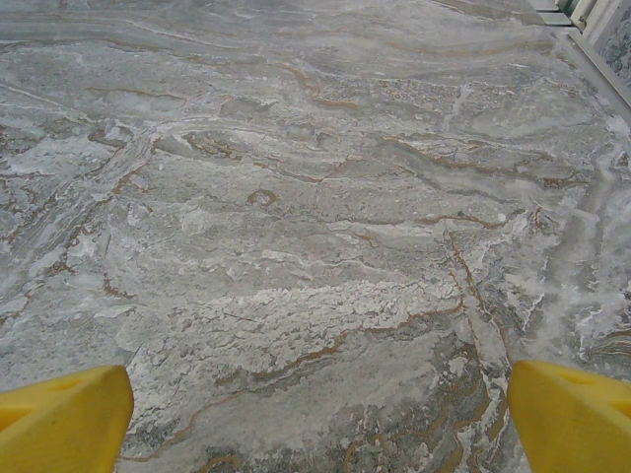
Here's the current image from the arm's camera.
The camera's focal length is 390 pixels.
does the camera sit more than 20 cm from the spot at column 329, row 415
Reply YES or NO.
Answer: NO
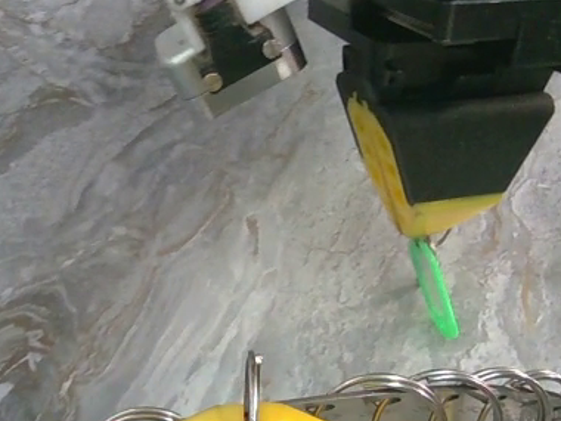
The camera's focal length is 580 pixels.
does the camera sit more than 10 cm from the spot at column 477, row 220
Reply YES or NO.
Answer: YES
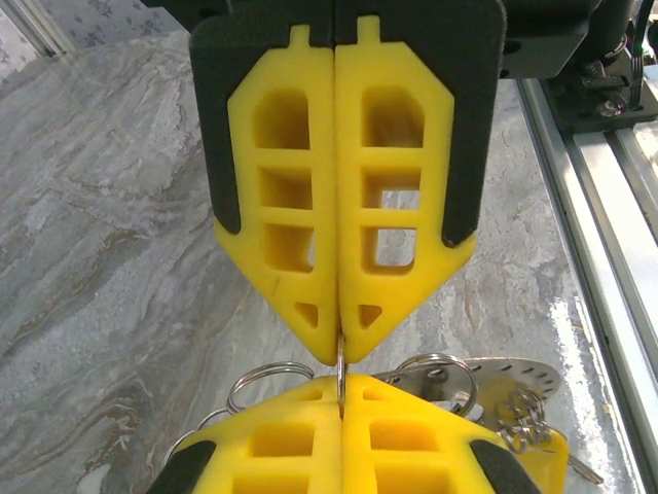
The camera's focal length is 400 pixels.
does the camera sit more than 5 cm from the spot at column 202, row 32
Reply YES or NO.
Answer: YES
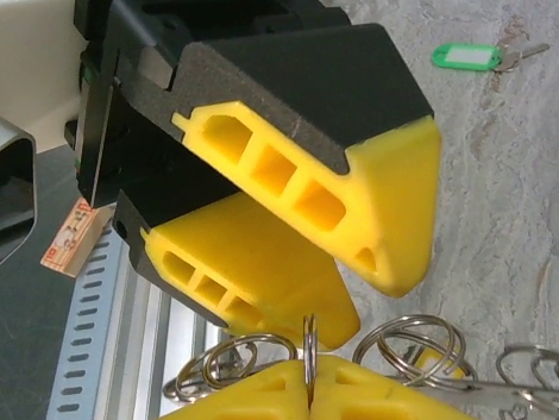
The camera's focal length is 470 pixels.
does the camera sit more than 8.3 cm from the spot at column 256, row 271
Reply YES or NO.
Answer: YES
